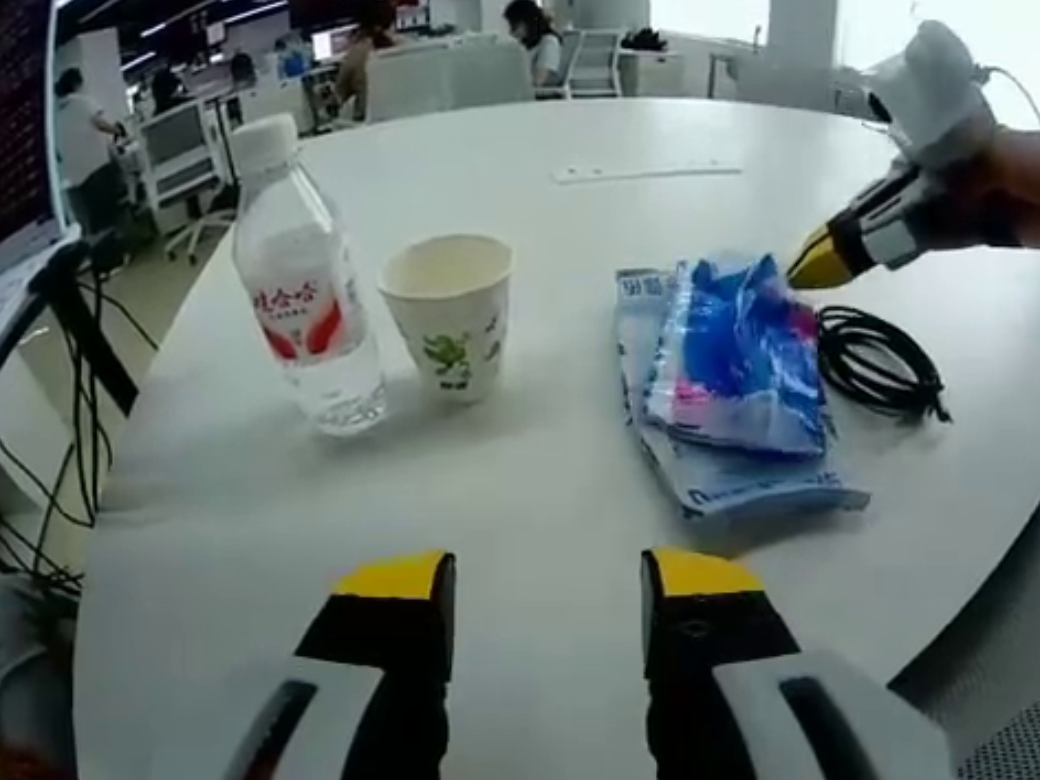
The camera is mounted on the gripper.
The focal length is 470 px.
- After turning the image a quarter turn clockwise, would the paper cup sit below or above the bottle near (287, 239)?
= below
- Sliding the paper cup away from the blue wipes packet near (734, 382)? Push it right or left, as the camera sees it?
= left
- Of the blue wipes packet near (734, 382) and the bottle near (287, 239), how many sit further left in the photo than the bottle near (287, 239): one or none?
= none
